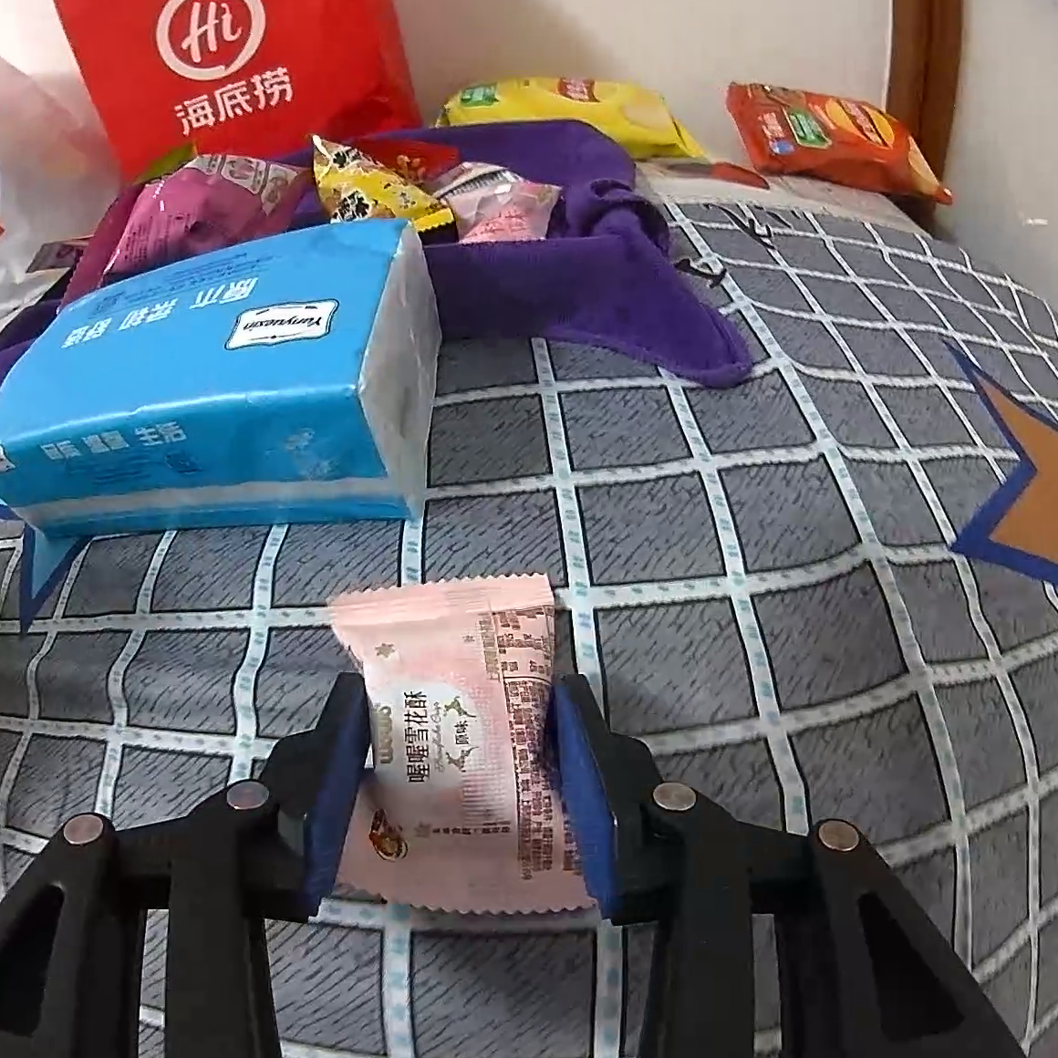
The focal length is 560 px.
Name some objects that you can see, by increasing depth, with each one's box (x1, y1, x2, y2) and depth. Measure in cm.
- purple cloth: [425, 180, 752, 388], 16.9 cm
- yellow candy packet: [311, 135, 454, 233], 21.3 cm
- yellow snack bag: [438, 78, 703, 159], 29.3 cm

